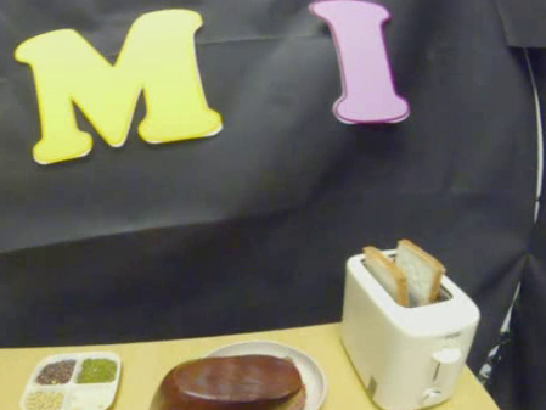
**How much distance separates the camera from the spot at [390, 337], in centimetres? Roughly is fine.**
44 centimetres

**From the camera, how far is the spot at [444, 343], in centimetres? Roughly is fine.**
41 centimetres

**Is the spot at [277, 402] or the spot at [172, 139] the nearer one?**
The spot at [277, 402]

